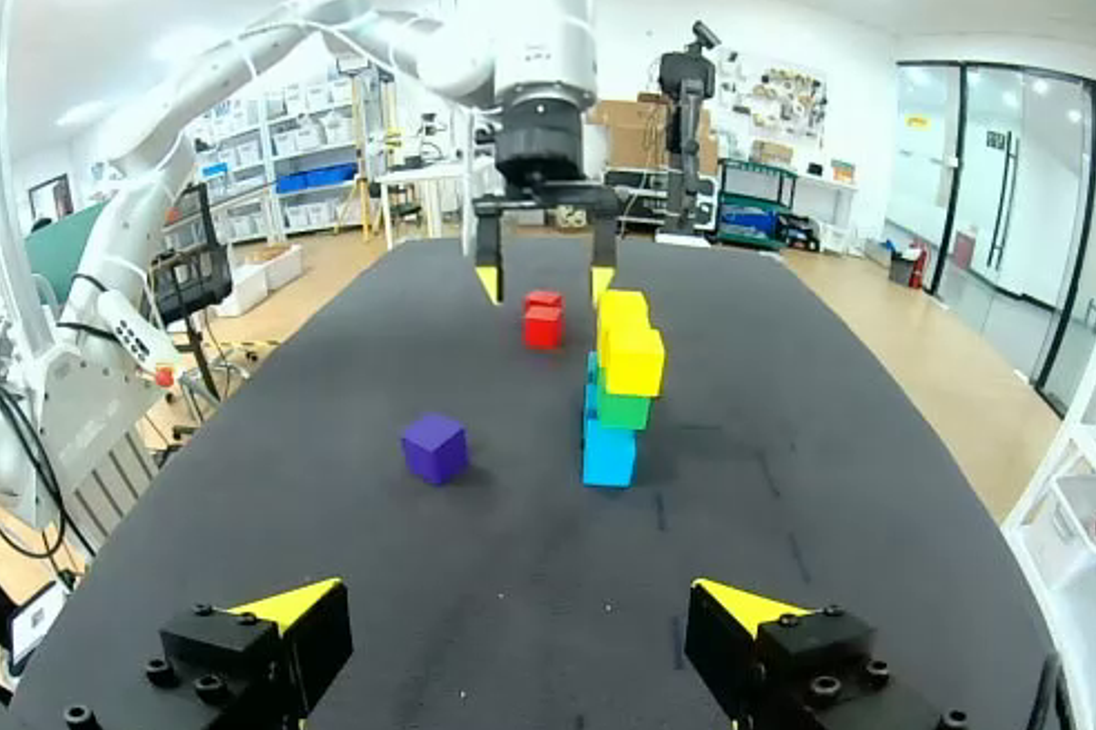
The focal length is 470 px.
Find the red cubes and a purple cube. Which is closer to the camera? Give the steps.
Red cubes: at (542, 321), depth ≈ 43.0 cm
Purple cube: at (435, 444), depth ≈ 28.2 cm
Depths: 28.2 < 43.0
Answer: purple cube
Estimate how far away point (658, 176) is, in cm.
337.4
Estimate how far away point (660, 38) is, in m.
3.077
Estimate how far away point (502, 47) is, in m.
0.328
